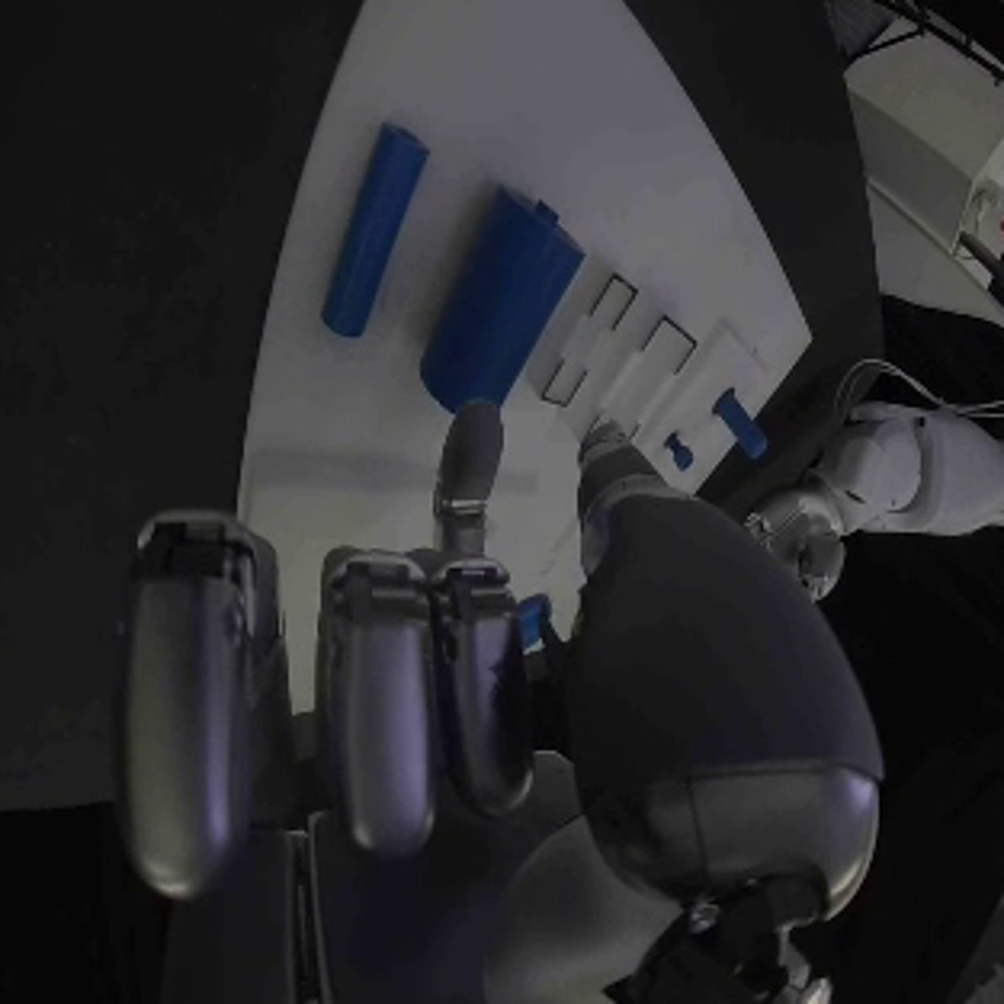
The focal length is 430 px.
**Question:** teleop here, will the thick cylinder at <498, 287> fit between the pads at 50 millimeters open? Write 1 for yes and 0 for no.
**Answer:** 1

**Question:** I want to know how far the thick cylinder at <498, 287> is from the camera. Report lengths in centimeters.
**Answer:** Depth: 12.5 centimeters.

